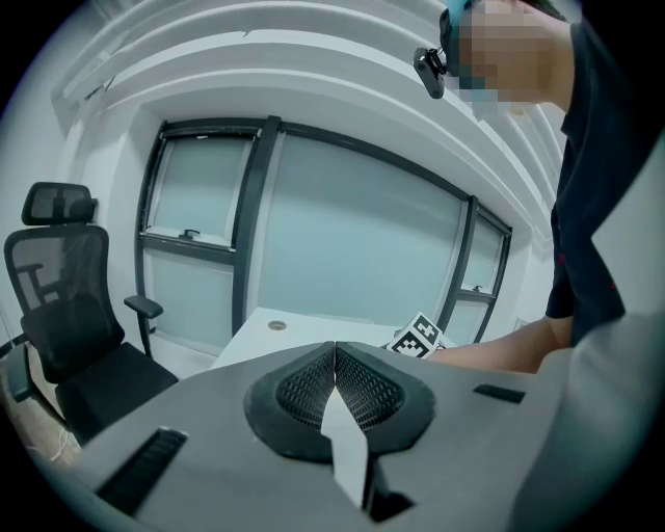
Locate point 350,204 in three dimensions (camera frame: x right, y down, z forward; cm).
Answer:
(11.2, -40.6, 101.0)

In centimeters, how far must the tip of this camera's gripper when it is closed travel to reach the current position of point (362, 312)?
112.6

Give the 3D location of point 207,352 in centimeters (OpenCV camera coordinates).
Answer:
(-103.9, 72.7, 97.8)

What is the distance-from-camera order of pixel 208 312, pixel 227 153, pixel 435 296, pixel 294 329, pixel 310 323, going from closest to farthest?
pixel 294 329, pixel 310 323, pixel 227 153, pixel 208 312, pixel 435 296

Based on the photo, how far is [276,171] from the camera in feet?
2.904

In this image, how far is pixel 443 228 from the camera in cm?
117.3

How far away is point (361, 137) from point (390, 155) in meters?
0.241

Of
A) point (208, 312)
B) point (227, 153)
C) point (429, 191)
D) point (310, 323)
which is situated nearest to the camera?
point (310, 323)

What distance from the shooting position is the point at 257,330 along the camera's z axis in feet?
1.541

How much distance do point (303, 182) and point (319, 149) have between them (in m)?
0.262

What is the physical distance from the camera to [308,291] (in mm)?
1067

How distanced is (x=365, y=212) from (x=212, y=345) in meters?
1.557

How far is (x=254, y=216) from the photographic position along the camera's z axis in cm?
85.6

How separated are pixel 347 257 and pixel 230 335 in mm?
1054

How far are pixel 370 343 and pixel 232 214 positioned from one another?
1.052m

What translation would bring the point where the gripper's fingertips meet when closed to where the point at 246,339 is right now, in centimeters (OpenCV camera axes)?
(-27.1, 17.4, 30.3)

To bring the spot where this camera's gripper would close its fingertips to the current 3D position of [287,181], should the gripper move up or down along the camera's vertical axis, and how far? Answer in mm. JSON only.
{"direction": "up", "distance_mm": 588}

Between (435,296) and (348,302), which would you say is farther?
(435,296)

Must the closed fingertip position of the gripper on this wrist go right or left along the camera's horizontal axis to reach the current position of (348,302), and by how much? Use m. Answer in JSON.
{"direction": "right", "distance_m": 0.100}

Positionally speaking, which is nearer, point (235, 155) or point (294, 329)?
point (294, 329)

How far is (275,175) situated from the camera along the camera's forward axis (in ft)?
2.913

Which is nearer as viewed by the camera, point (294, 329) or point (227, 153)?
point (294, 329)

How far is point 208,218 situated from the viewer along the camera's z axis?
0.854 m

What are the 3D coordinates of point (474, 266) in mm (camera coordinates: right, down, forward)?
(1473, 22, 1324)

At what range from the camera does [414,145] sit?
2.575 feet

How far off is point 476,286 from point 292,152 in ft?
7.072

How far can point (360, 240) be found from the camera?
3.491ft
